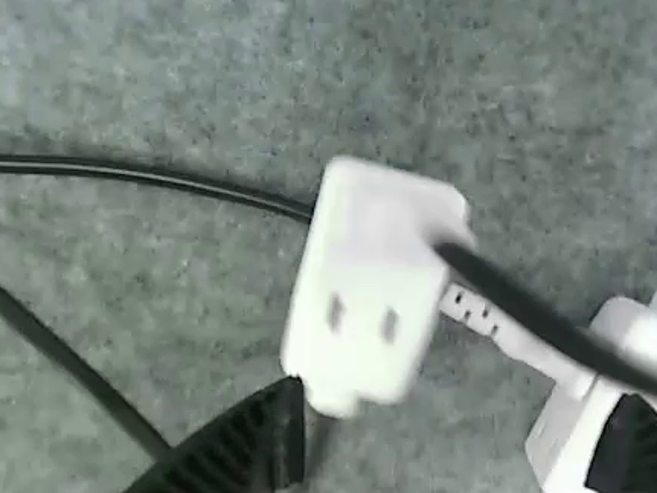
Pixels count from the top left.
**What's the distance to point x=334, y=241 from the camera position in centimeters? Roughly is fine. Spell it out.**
fourteen centimetres

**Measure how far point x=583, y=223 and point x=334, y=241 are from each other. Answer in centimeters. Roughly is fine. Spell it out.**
seven centimetres

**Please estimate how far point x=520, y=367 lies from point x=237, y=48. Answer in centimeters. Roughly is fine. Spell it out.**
eleven centimetres

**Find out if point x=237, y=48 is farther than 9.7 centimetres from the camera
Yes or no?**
yes

